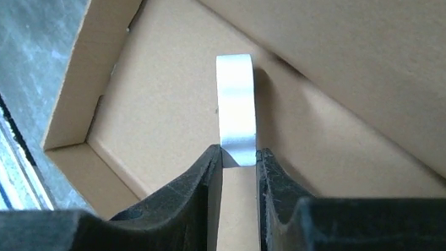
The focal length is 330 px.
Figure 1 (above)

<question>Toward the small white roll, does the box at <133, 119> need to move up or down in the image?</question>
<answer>Up</answer>
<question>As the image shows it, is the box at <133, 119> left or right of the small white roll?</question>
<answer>Left</answer>
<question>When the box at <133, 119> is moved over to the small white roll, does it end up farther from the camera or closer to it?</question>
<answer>Closer</answer>
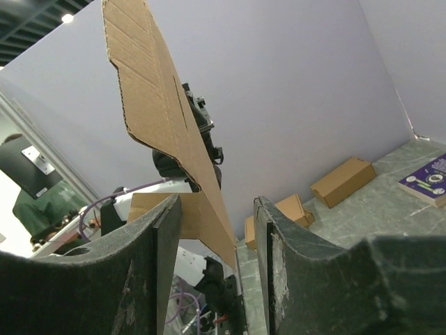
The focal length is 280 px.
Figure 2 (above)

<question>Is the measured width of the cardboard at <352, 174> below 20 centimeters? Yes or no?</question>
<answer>Yes</answer>
